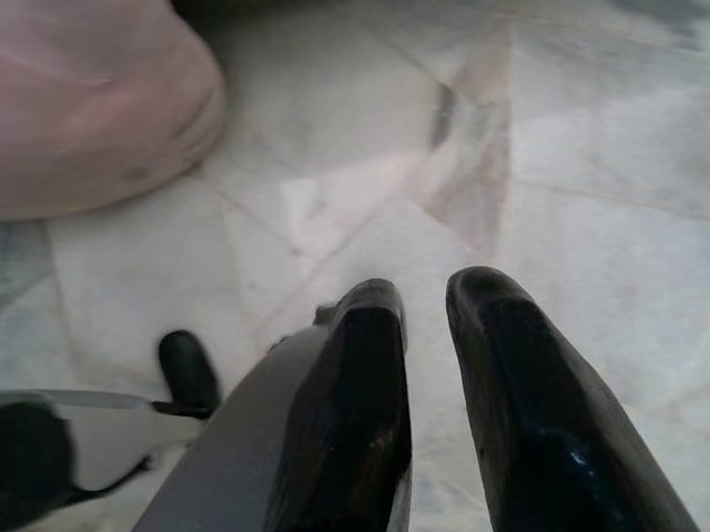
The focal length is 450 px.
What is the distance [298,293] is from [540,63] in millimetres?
490

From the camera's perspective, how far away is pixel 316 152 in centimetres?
66.0

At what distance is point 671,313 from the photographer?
64.7 cm

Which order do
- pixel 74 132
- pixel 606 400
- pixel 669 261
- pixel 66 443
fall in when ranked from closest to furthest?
pixel 606 400
pixel 66 443
pixel 74 132
pixel 669 261

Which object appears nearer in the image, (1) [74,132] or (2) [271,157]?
(1) [74,132]

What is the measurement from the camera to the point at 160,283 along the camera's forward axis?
65.9 cm

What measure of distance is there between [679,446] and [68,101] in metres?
0.868

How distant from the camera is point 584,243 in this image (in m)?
0.649

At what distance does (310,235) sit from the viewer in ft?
2.157

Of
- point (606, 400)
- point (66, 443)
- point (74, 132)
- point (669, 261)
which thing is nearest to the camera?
point (606, 400)

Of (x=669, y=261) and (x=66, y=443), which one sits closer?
(x=66, y=443)

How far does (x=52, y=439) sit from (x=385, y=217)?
0.466 m

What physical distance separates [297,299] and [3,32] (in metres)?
0.434

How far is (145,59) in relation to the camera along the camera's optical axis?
0.388 m

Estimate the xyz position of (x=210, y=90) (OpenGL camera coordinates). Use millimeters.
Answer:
(-168, 197, -514)

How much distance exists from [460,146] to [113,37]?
1.509 feet

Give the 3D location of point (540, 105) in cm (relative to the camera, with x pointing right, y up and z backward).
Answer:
(27.1, 22.8, -65.3)

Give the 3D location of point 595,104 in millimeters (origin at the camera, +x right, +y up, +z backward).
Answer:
(350, 229, -651)

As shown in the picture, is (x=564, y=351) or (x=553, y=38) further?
(x=553, y=38)

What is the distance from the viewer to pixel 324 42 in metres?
0.685

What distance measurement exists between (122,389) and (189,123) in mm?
413

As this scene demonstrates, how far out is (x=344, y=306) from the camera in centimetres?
8.5

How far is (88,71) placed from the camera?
0.367m
